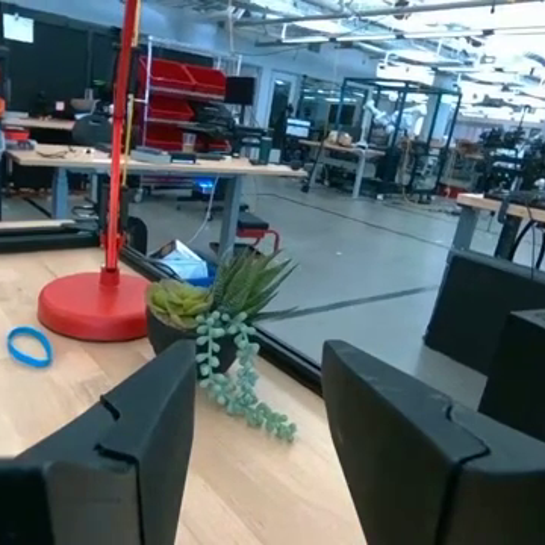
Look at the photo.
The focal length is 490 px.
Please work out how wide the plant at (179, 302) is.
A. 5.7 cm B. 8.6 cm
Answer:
A
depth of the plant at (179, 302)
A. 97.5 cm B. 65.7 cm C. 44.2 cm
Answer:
C
